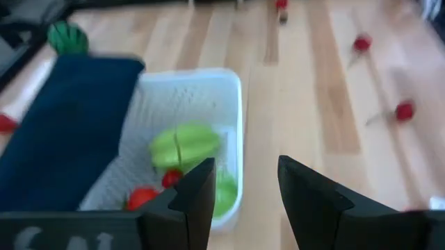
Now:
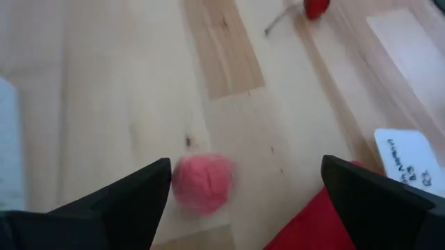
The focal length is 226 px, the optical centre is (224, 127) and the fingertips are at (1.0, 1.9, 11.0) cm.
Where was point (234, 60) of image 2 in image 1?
[344, 135]
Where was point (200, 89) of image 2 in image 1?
[321, 146]
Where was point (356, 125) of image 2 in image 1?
[417, 191]
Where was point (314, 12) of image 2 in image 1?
[402, 116]
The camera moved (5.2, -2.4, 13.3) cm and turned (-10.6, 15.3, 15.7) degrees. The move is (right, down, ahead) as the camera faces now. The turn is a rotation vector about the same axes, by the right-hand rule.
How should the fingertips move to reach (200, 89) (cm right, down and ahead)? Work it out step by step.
Same point in image 1: (321, 146)
Lens distortion: small
Without the rotation = (321, 146) rotated by (10.6, -15.3, -15.7) degrees = (253, 87)
Parallax in x = 253 − 200 = 53 px
Pixels from centre = 253 − 224 = 29 px
Depth = (focal length × move right − pixels from centre × move ahead) ÷ parallax = (226 × 5.2 − 29 × 13.3) ÷ 53 = (1175.2 − 385.7) ÷ 53 = 789.5 ÷ 53 = 14.9 cm
Right of the camera = (x − centre x) × depth ÷ focal length = (200 − 224) × 14.9 ÷ 226 = -1.6 cm
Down from the camera = (y − centre y) × depth ÷ focal length = (89 − 127) × 14.9 ÷ 226 = -2.5 cm
From the fingertips = (right, down, depth) − fingertips = (-1.6, -2.5, 14.9) − (1.0, 1.9, 11.0) = (-2.6, -4.4, 3.9) cm
Between the fingers? no
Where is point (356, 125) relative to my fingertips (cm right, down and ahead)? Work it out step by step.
Same point in image 1: (417, 191)
Lens distortion: small, but the parallax is too slight for a reliable depth
Depth by eye ≈ 13.3 cm
Right of the camera = (x − centre x) × depth ÷ focal length = (356 − 224) × 13.3 ÷ 226 = 7.8 cm
Down from the camera = (y − centre y) × depth ÷ focal length = (125 − 127) × 13.3 ÷ 226 = -0.1 cm
From the fingertips = (right, down, depth) − fingertips = (7.8, -0.1, 13.3) − (1.0, 1.9, 11.0) = (6.8, -2.0, 2.3) cm
Between the fingers? no
